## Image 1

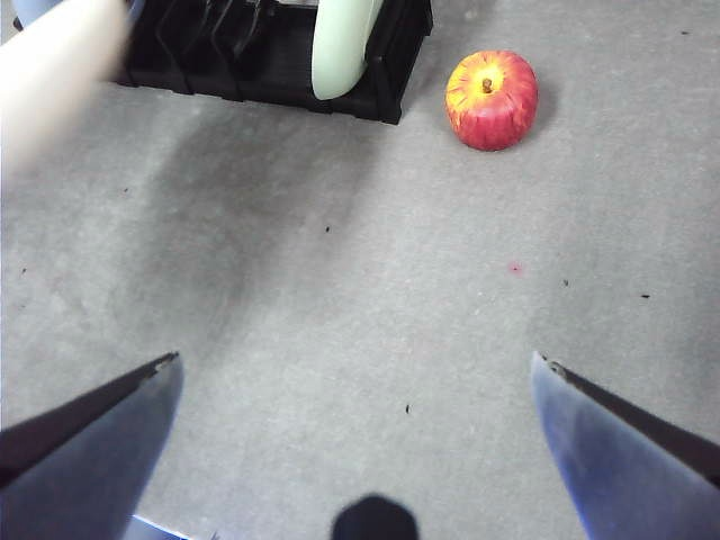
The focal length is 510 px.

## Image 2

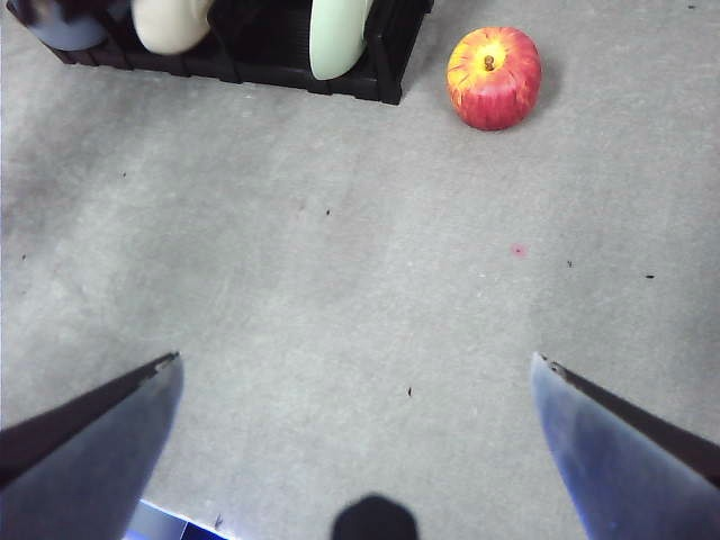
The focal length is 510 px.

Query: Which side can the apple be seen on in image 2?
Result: Right
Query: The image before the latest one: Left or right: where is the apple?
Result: Right
